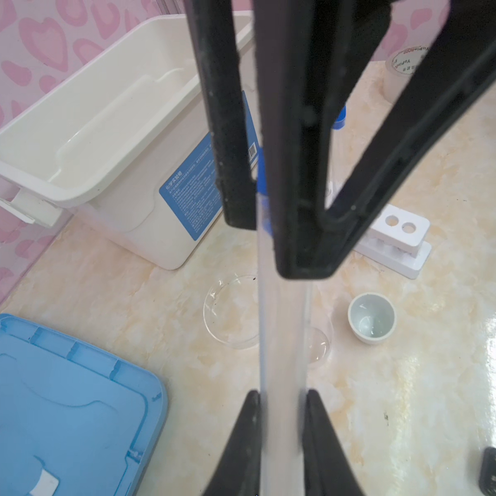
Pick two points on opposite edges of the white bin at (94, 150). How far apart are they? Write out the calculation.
True size ≈ 27.8 cm
Edges: (67, 79), (194, 247)
Apparent size = √((194 − 67)² + (247 − 79)²) = 211 px
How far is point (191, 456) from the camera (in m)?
0.268
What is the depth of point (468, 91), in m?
0.054
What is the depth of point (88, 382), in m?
0.325
